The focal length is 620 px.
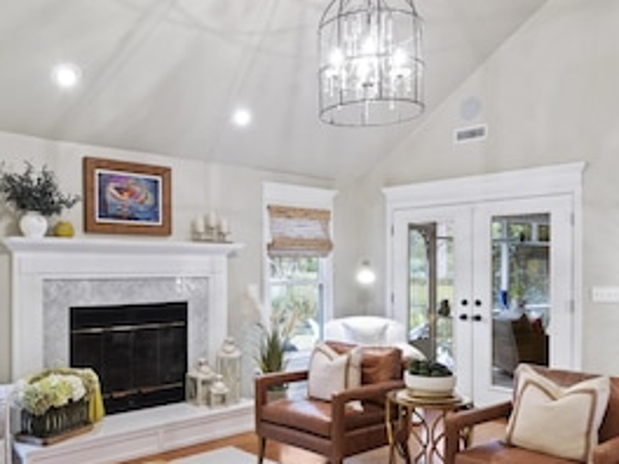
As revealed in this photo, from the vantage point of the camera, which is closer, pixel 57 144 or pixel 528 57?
pixel 57 144

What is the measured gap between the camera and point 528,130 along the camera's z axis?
18.6ft

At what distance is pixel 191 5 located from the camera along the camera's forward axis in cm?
406

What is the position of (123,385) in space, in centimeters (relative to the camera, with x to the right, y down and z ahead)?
(-152, 125, 484)

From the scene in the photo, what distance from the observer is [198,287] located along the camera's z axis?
5359mm

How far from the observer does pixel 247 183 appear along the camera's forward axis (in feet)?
19.2

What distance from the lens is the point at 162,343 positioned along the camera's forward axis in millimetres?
5128

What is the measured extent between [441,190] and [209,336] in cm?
263

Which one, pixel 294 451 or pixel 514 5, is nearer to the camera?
pixel 294 451

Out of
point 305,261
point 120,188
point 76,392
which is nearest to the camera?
point 76,392

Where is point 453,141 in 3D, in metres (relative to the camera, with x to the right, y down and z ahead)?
(1.35, -0.84, 6.18)

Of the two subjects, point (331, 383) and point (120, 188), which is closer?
point (331, 383)

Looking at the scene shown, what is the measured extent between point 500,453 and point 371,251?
3889mm

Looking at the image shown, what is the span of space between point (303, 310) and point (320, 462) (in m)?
2.40

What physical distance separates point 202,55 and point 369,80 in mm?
1658

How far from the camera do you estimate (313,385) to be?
4.22 metres

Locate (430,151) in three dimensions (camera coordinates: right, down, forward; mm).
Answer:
(1161, -773, 6361)

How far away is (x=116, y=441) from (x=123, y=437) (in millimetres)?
59

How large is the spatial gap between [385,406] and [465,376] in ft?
7.40

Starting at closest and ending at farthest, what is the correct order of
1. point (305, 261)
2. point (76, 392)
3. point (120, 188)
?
1. point (76, 392)
2. point (120, 188)
3. point (305, 261)

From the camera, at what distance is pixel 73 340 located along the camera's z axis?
15.1 feet

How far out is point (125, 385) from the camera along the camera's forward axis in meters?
4.85

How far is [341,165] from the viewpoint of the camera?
6.50 m
